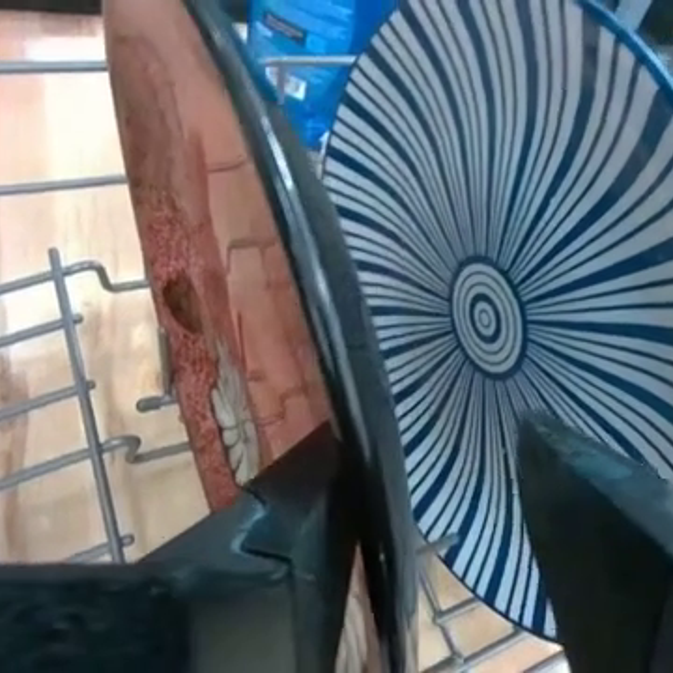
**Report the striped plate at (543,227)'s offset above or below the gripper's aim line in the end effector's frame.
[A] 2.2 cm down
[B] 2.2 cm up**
B

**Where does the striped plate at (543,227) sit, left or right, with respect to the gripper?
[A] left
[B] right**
B

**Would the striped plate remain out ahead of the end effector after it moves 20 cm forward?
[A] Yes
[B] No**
B

